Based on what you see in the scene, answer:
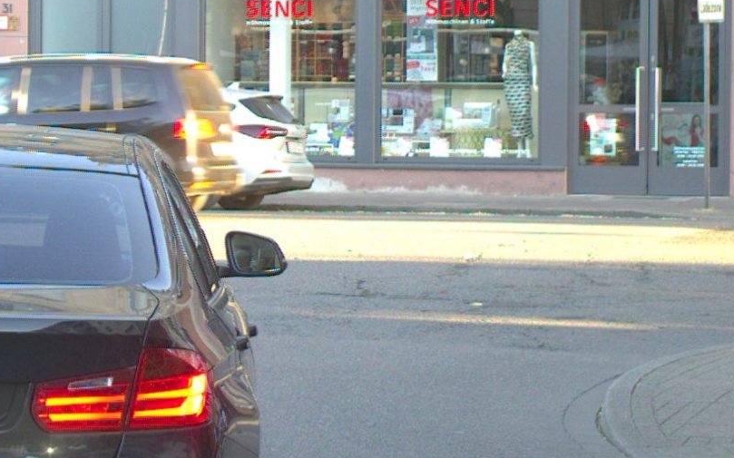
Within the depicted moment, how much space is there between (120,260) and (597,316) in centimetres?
1240

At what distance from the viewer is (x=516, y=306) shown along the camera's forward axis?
67.4ft

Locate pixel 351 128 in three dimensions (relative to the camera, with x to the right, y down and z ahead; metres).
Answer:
(-0.20, -1.28, 39.92)

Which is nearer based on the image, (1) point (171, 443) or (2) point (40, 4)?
(1) point (171, 443)

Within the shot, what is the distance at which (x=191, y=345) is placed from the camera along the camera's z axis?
7.30 metres

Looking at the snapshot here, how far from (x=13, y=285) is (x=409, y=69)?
3506cm

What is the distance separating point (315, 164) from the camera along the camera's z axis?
116 ft

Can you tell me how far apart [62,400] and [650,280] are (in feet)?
52.1

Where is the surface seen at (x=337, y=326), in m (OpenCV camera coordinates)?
(-0.18, 0.59, 19.09)

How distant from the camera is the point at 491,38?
137 ft

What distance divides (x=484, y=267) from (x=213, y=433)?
16.4 meters

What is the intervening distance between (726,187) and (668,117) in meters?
1.09

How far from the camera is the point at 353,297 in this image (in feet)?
68.9

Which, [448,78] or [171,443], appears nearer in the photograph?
[171,443]

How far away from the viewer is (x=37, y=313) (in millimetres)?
7269

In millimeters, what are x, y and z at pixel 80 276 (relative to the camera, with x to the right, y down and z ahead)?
(-697, 114, 7542)

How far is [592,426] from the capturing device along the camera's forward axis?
46.7 feet

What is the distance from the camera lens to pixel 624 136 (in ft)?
127

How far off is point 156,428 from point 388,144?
3215 cm

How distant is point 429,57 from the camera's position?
42473 mm
